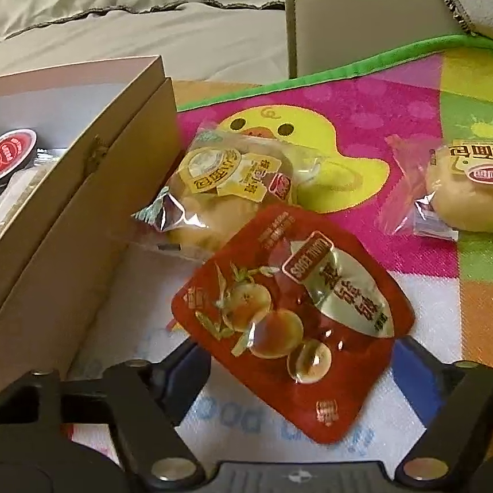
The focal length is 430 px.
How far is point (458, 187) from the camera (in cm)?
19.8
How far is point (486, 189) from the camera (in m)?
0.193
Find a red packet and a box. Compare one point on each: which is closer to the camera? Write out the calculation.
Red packet: at (301, 314), depth: about 15.7 cm
Box: at (24, 314), depth: about 13.0 cm
Comparison: 13.0 < 15.7
Closer: box
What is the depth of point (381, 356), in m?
0.158
